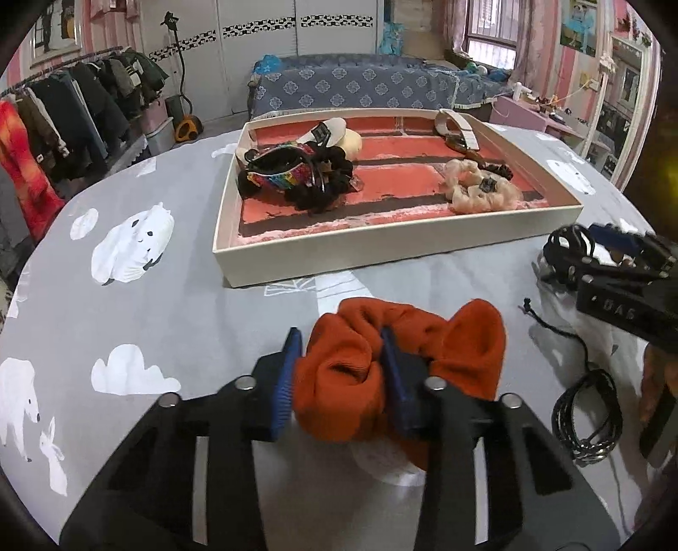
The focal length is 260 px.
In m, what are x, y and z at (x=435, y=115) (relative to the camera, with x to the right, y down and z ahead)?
(0.139, -0.223, 0.311)

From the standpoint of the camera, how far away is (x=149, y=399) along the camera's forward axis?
4.20 inches

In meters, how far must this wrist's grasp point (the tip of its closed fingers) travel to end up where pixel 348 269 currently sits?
0.05

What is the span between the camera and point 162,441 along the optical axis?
0.05 meters

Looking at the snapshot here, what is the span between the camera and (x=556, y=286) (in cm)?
15.2

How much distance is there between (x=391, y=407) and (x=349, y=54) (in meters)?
3.42

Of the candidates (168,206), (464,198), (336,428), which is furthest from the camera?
(168,206)

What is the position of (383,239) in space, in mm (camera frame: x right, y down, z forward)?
(26, -18, 151)

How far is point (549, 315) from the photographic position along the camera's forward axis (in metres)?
0.14

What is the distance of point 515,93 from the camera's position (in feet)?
4.22

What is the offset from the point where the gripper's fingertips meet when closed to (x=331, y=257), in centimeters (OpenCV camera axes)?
(-0.4, -4.2, 2.3)

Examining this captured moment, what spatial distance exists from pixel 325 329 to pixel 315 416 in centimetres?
3.6

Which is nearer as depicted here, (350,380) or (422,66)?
(350,380)

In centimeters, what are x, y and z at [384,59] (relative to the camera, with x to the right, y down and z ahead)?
(54.3, -253.2, 235.8)

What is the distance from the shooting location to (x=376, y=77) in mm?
1204

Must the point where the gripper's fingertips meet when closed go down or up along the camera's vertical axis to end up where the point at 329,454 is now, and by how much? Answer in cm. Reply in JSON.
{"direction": "down", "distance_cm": 4.9}

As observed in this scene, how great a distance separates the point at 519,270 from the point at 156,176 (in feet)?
1.33

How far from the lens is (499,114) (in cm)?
140.4

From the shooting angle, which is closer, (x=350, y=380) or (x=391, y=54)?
(x=350, y=380)

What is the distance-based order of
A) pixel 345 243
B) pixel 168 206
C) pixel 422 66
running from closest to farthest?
pixel 345 243
pixel 168 206
pixel 422 66

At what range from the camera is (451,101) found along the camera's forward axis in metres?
1.37

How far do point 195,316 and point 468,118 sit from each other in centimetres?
42.3

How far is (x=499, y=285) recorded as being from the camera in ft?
0.51

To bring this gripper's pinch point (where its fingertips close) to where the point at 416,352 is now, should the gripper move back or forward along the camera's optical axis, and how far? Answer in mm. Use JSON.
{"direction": "back", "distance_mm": 32}

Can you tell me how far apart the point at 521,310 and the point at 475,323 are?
8.1 cm

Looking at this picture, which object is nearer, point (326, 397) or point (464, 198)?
point (326, 397)

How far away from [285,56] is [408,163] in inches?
129.82
